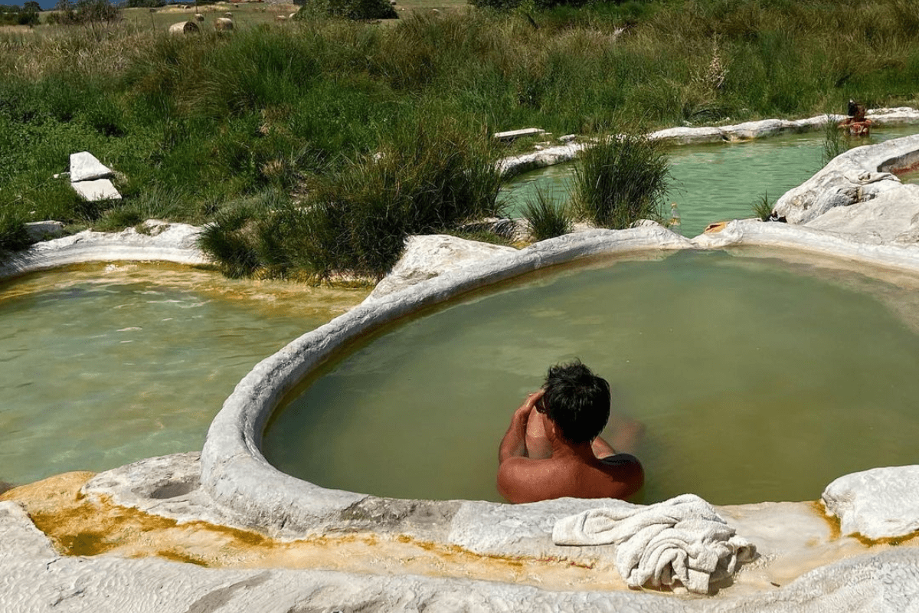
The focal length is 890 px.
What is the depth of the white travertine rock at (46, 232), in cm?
743.0
